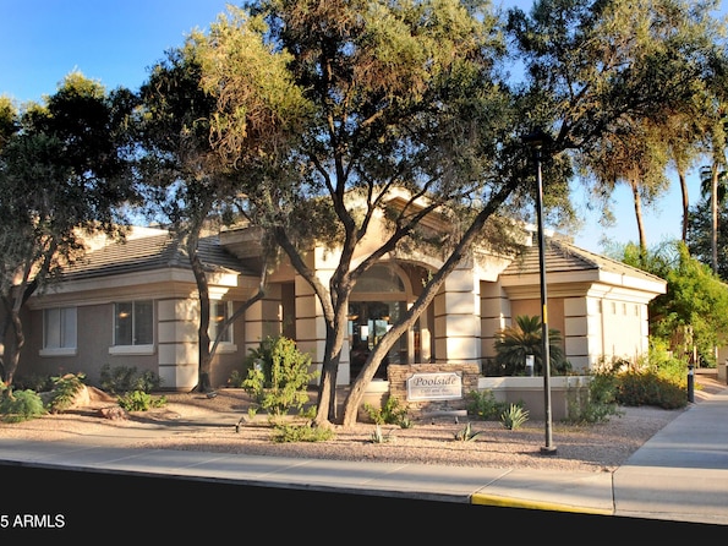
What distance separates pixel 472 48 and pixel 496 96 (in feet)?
4.30

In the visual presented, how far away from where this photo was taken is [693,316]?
2740 cm

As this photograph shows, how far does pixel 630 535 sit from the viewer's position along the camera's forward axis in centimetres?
748

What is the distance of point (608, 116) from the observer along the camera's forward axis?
550 inches

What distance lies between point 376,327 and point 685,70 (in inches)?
506

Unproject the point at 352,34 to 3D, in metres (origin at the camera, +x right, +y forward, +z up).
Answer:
(-0.21, 14.02, 4.44)

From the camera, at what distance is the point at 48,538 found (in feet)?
25.1

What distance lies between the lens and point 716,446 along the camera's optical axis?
12.7 metres

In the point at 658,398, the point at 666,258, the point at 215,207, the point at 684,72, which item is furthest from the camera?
the point at 666,258

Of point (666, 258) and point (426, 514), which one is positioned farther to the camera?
point (666, 258)

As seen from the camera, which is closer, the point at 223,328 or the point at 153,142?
the point at 153,142

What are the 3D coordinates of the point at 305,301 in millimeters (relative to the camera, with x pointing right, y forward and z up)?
(-1666, 21314, -816)

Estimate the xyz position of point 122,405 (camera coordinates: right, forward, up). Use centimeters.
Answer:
(-609, 1897, -335)

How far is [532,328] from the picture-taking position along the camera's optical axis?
21.2 m

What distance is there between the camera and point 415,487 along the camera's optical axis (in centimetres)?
961

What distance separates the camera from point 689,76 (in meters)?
13.4

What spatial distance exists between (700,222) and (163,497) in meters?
50.3

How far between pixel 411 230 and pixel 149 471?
8038mm

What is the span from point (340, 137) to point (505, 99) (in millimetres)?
3226

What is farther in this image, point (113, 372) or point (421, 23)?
point (113, 372)

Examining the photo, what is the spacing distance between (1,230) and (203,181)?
18.3 ft

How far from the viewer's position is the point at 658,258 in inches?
1192

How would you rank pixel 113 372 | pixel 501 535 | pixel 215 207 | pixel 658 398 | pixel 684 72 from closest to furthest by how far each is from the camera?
pixel 501 535
pixel 684 72
pixel 215 207
pixel 658 398
pixel 113 372
